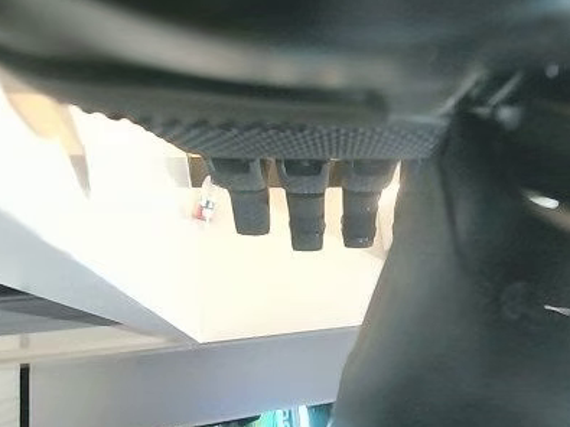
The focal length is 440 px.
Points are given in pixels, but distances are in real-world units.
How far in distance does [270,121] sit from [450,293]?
1.40 inches

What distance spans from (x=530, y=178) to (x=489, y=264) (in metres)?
0.013

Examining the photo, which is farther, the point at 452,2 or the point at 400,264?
the point at 400,264

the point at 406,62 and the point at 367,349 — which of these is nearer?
the point at 406,62

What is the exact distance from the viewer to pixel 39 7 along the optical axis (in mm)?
53

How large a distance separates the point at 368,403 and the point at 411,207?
3.7 cm

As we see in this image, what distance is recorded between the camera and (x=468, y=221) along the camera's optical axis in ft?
0.192

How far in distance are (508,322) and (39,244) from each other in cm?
13.7

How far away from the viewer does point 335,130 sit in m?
0.064

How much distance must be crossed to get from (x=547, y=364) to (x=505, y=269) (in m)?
0.016

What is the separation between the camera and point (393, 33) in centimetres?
5.1

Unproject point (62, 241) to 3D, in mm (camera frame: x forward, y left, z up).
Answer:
(155, 70, -10)

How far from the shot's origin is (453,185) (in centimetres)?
6.0

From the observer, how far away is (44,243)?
0.482ft

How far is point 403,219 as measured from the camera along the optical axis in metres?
0.069

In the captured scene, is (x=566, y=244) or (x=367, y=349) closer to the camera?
(x=566, y=244)

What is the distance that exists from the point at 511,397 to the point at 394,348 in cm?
2.0

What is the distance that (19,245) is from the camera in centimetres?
14.4

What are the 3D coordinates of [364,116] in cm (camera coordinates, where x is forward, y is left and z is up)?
(5.9, -1.0, 1.3)

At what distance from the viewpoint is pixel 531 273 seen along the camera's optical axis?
0.182ft

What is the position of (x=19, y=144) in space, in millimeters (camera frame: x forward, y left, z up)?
(129, 67, 16)
